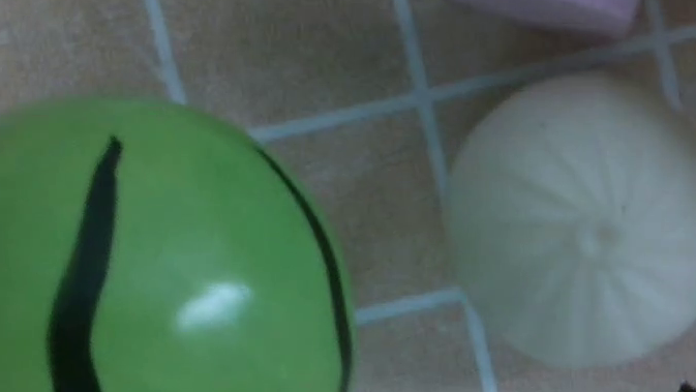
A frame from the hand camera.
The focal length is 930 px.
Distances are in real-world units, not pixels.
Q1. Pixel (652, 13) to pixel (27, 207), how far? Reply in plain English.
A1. The distance is about 12.3cm.

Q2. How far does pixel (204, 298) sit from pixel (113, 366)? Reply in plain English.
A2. 1.4cm or so.

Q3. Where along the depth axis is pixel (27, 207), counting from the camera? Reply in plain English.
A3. Roughly 12.7cm.

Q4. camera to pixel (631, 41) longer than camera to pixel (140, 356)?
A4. Yes

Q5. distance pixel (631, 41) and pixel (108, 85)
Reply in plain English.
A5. 10.5cm or so.

